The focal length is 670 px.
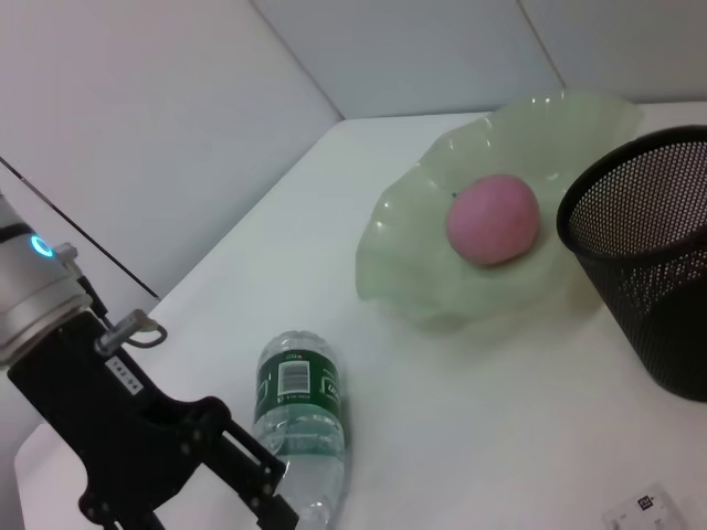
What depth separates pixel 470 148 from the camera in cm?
54.8

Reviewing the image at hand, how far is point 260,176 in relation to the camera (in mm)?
922

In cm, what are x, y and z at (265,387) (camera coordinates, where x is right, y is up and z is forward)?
(-6.4, -8.1, 44.8)

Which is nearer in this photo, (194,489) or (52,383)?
(52,383)

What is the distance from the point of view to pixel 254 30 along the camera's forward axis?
868mm

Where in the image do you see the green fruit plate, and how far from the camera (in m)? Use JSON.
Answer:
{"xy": [420, 277], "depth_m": 0.510}

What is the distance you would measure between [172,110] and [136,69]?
6.4cm

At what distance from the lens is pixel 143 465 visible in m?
0.33

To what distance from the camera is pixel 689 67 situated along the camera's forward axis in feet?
1.56

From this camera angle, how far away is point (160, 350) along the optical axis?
752mm

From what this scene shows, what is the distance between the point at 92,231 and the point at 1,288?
545 millimetres

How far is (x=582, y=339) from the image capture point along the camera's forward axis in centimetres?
39.5

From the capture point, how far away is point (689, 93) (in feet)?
1.62

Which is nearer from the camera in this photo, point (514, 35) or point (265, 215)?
point (514, 35)

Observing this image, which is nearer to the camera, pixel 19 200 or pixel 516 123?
pixel 516 123

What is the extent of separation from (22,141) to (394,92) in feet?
1.44

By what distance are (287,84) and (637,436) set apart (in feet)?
2.31

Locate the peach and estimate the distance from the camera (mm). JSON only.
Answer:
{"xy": [494, 216], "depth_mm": 451}

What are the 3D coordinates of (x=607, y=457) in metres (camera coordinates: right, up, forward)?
(0.121, -0.094, 0.332)
